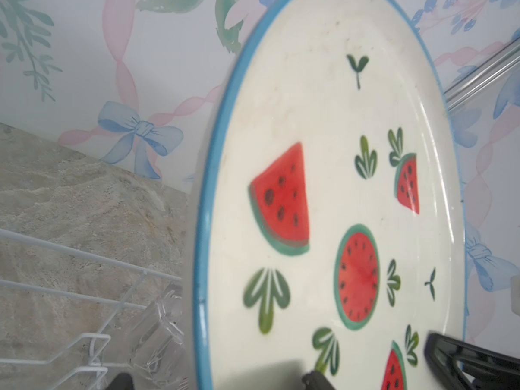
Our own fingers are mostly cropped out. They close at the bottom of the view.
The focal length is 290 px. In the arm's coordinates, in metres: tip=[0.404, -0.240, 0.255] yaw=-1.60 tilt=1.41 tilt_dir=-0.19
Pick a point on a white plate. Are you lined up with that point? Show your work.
White plate: at (291, 308)
Where the gripper would land if lowered vertically: (217, 388)
Error right in the picture ≈ 0.005 m
Error up in the picture ≈ 0.014 m
Picture right, in the arm's axes = (cos(yaw), sin(yaw)) = (cos(-1.60), sin(-1.60)) = (-0.029, -1.000)
Picture up, in the arm's axes = (-sin(yaw), cos(yaw)) = (1.000, -0.029)
Move = error right × picture right + error up × picture up = 0.005 × (-0.029, -1.000) + 0.014 × (1.000, -0.029) = (0.014, -0.005) m
Target = tip + move = (0.404, -0.240) + (0.014, -0.005) = (0.418, -0.245) m
Length of the move = √(0.014² + (-0.005)²) = 0.015 m
Lined up (within 0.02 m)? 0.015 < 0.02, so yes
